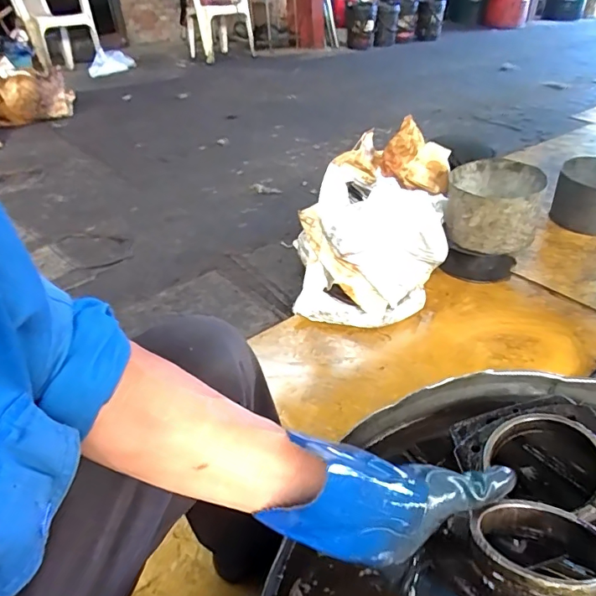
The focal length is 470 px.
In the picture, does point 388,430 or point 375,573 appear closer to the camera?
point 375,573

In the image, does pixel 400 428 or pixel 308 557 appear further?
pixel 400 428

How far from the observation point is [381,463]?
37.7cm

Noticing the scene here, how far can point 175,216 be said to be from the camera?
1.852m

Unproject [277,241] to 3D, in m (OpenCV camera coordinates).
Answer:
(-0.069, -0.204, 1.758)

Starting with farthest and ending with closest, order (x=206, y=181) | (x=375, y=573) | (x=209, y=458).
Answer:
(x=206, y=181) → (x=375, y=573) → (x=209, y=458)

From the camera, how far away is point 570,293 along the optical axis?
137.3 cm

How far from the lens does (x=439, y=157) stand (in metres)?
1.548

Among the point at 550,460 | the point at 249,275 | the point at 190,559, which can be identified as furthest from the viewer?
the point at 249,275

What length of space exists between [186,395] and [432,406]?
33.1cm

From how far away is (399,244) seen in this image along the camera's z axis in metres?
1.391

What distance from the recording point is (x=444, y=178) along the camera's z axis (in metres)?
1.564

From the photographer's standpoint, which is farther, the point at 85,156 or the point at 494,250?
the point at 85,156

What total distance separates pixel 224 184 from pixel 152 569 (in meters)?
1.633

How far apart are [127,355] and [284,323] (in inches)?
38.80

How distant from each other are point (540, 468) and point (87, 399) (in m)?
0.486

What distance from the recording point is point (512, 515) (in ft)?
1.233

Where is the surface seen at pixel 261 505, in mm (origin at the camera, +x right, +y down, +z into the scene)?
(-28, 163, 365)

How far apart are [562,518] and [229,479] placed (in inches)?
10.69

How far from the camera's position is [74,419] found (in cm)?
33.7

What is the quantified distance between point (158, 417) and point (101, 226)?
5.719 feet

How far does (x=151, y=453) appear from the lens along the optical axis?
37.2 centimetres

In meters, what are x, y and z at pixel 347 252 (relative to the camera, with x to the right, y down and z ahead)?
(0.147, -0.130, 1.370)
